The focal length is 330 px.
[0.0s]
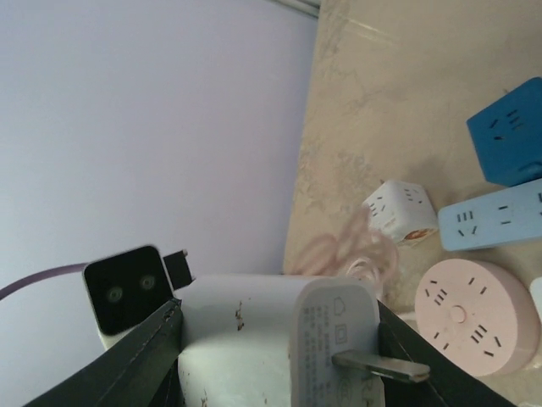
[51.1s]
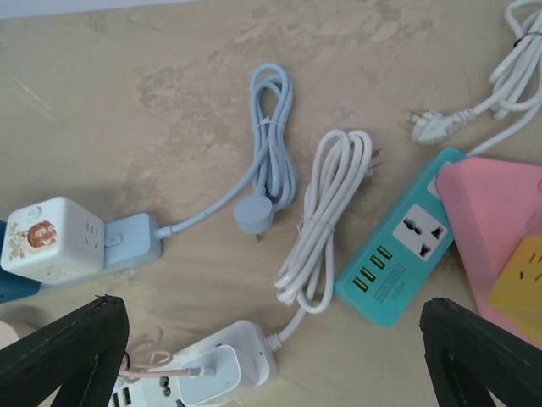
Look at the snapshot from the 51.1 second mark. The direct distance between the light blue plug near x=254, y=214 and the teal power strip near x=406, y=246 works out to 129 mm.
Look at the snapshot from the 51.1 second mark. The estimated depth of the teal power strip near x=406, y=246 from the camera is 257 mm.
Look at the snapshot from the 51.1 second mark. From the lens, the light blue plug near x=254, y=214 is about 297 mm away.
